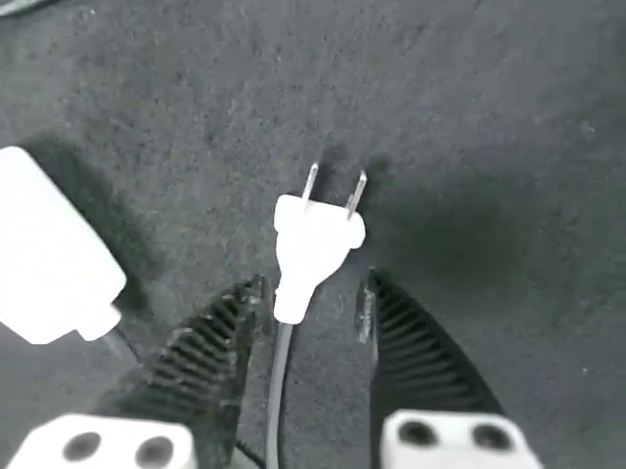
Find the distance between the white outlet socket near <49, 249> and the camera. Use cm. About 11.9 cm from the camera.
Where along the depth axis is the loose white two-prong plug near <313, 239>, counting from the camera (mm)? Maybe 121 mm.
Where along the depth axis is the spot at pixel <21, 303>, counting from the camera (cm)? 11.9 cm.
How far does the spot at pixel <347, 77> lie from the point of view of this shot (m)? Estimated at 0.104 m.
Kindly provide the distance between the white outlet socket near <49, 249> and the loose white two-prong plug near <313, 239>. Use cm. Around 7.0 cm, point to point.
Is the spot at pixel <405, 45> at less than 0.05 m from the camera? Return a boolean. False
